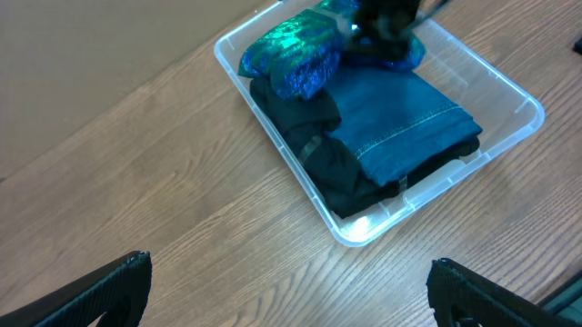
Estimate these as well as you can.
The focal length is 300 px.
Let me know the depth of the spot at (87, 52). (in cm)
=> 55.9cm
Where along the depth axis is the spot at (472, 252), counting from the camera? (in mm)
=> 410mm
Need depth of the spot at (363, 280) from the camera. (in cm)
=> 42.6cm
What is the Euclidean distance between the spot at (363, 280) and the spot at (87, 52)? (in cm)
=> 63.9cm
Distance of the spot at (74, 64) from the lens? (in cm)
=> 56.2cm
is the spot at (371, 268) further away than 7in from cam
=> Yes
